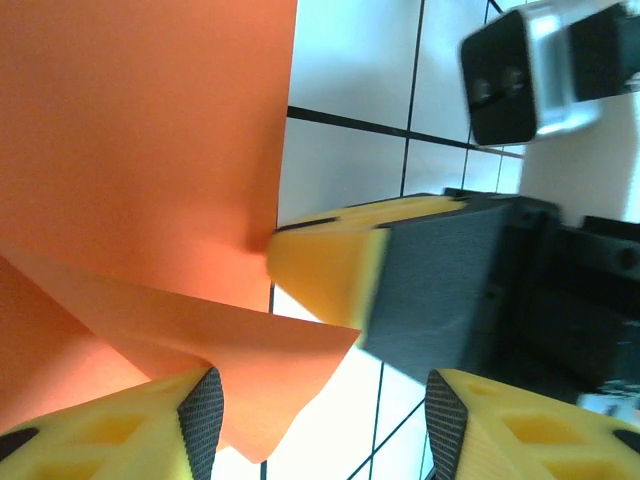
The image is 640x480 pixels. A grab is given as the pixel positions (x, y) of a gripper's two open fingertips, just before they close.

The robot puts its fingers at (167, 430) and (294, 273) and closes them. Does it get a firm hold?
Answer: Yes

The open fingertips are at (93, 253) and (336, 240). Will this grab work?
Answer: No

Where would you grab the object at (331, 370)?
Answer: [[162, 444], [308, 280]]

